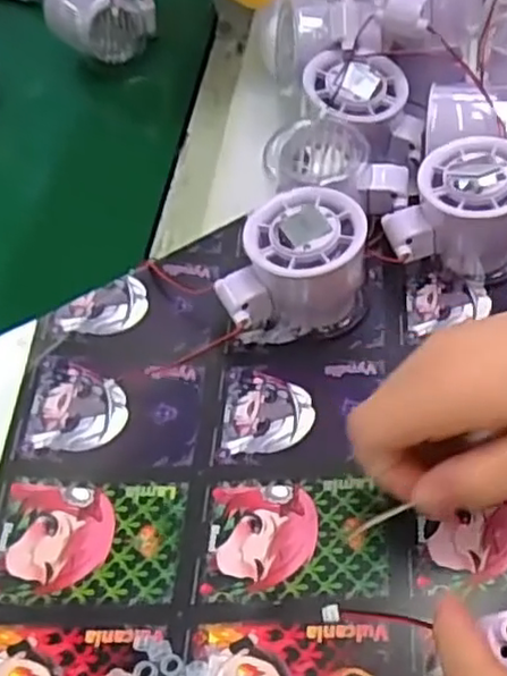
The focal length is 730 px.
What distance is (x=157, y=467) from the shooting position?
35.1cm

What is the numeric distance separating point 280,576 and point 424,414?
10.3 centimetres

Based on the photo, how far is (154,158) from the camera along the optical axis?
0.682m

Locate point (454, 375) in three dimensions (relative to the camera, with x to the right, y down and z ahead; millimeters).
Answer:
(70, 14, 248)

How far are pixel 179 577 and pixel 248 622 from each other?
3.8 centimetres

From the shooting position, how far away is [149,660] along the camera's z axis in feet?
0.954

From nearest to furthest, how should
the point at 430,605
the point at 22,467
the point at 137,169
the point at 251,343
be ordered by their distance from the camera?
the point at 430,605 → the point at 22,467 → the point at 251,343 → the point at 137,169

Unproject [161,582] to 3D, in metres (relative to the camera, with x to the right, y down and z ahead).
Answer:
(-0.039, 0.106, 0.314)

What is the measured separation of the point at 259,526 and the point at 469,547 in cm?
9.3

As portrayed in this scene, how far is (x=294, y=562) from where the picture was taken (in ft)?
1.004

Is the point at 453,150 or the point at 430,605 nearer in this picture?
the point at 430,605

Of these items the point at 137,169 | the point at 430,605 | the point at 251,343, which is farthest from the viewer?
the point at 137,169

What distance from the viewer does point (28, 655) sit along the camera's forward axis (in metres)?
0.305

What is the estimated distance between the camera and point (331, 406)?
1.169 ft

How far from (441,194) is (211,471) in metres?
0.177

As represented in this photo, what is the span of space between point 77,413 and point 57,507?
4.9cm

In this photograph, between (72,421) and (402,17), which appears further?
(402,17)

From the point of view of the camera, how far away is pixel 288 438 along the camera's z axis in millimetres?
349

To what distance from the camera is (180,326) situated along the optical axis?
40.0 cm

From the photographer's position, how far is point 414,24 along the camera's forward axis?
41.2cm

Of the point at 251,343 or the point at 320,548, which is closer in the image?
the point at 320,548

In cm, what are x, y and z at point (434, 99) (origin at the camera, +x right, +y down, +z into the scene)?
(10.1, -13.0, 40.7)

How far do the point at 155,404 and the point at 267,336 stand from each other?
0.068m
